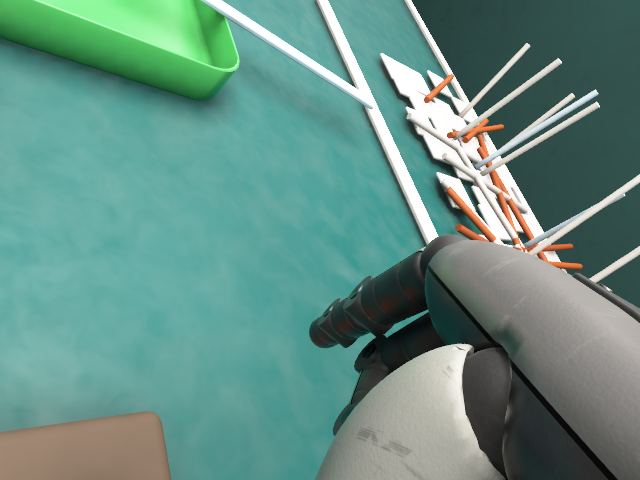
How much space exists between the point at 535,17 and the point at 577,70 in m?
0.350

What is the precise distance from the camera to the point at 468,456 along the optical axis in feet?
0.229

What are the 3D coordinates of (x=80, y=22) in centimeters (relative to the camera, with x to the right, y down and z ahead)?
(-22.2, -20.2, 47.6)

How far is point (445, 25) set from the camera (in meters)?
2.681

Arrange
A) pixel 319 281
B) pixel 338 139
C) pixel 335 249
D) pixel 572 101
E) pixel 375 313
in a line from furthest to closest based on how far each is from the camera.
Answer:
pixel 572 101 → pixel 338 139 → pixel 335 249 → pixel 319 281 → pixel 375 313

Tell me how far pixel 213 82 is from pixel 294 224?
0.188 meters

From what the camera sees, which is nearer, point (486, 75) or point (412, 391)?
point (412, 391)

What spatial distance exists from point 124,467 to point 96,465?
0.053 ft

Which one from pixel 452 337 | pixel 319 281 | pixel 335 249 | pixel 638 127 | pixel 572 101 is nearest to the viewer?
pixel 452 337

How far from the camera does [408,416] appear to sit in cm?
7.5

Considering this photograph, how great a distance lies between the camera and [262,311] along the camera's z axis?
0.503m

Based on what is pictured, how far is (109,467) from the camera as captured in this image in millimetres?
294

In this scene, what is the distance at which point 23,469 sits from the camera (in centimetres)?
26.7

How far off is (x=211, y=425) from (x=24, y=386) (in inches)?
5.42

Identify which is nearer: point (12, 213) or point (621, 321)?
point (621, 321)

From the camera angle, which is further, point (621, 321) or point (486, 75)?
point (486, 75)

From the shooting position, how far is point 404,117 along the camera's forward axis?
1022 millimetres

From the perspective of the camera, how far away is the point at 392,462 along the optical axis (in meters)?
0.074

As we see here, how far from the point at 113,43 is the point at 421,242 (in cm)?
50.0

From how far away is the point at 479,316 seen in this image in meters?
0.084

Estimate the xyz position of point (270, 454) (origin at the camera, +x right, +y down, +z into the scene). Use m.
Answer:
(-0.041, 0.178, 0.425)

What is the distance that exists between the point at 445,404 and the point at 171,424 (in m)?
0.356

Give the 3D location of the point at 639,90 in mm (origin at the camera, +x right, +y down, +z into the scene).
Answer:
(1244, -582, 2000)
